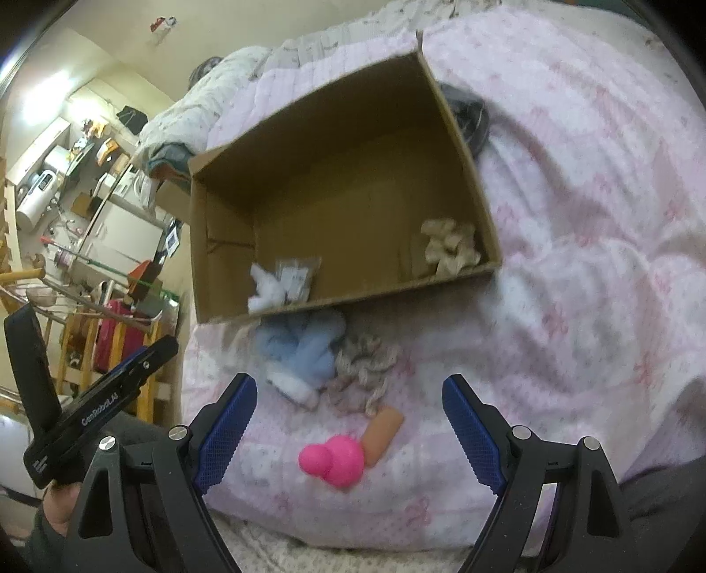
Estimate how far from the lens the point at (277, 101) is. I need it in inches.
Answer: The point at (277, 101) sits about 22.7 in away.
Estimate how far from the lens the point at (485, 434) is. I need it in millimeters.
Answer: I'd say 70 mm.
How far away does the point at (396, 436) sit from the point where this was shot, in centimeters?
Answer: 19.9 cm.
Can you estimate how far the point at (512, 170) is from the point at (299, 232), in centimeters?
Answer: About 25.5 cm, straight-line.
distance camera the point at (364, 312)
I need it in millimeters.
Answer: Maybe 249 mm.
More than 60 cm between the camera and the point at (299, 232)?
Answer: nope
